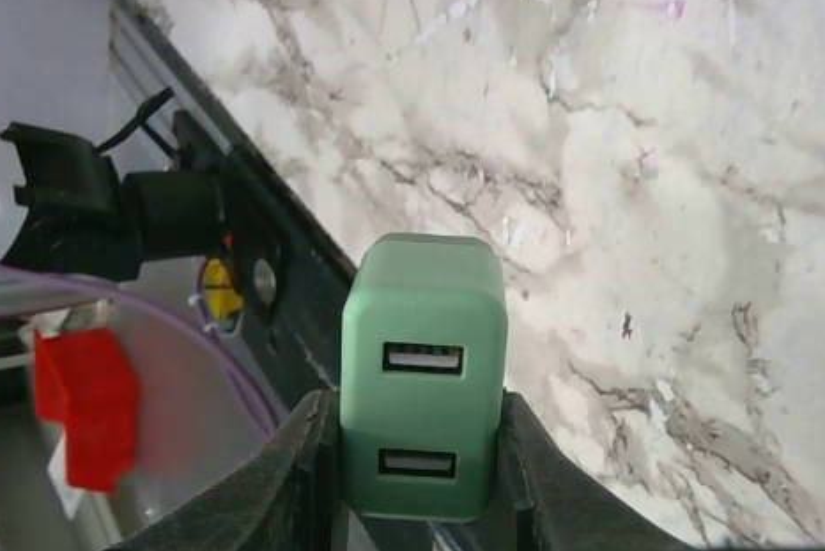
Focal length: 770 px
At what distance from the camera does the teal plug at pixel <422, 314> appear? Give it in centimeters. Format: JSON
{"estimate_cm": 11.7}
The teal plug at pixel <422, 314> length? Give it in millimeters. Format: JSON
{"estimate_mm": 48}
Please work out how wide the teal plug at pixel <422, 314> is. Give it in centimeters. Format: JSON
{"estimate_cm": 2.5}
